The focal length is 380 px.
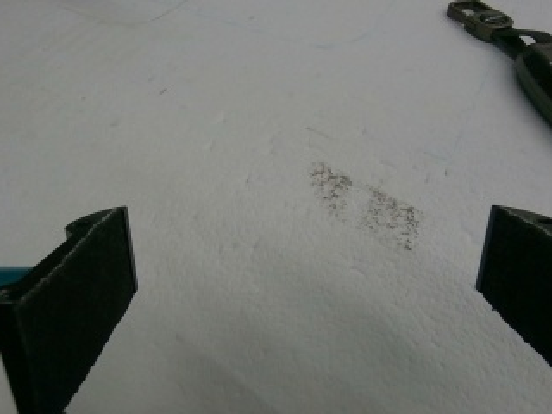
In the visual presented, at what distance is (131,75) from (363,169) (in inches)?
5.62

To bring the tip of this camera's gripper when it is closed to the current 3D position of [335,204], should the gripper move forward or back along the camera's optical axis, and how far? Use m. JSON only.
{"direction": "forward", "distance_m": 0.045}

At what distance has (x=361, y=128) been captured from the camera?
0.183m

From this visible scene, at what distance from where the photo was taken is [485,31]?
21.9 cm

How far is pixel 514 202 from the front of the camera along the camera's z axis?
6.15 inches

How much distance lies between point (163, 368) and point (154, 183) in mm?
79

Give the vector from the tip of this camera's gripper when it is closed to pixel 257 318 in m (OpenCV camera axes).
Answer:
(-0.012, 0.032, 0.018)

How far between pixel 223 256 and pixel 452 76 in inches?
6.25

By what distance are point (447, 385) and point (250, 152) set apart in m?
0.119

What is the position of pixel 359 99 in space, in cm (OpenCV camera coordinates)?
(4.3, -5.6, 19.6)

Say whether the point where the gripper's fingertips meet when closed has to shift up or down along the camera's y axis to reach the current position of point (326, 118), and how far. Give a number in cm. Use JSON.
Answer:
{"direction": "up", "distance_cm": 5.1}

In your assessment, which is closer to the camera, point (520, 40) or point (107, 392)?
point (107, 392)

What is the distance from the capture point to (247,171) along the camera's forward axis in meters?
0.169

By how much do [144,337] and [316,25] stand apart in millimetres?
208

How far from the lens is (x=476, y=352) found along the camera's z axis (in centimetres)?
12.2

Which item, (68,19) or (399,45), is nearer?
(399,45)

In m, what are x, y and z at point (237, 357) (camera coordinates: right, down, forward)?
(-0.013, 0.050, 0.123)

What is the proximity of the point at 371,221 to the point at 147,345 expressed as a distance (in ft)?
0.313

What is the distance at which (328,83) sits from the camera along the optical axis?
0.204 meters

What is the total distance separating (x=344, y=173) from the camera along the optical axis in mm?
167

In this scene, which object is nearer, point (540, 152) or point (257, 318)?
point (257, 318)

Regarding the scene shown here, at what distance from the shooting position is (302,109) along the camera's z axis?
19.2cm

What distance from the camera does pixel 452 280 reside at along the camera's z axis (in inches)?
5.40

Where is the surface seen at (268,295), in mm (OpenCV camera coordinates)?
(-3, 32, 135)

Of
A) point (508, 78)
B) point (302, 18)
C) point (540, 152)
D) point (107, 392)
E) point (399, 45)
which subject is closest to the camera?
point (107, 392)

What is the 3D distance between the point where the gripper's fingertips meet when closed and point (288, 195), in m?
0.049

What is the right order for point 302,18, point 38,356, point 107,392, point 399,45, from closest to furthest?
point 38,356 < point 107,392 < point 399,45 < point 302,18
